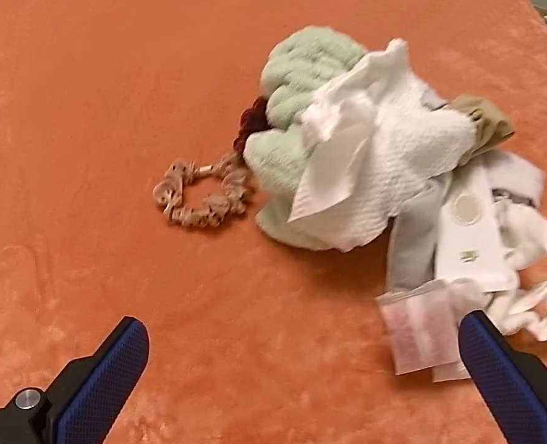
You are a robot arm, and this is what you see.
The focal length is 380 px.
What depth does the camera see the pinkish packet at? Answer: The depth is 18.7 cm.
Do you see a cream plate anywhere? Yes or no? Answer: No.
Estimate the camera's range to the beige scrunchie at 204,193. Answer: 30.7 cm from the camera.
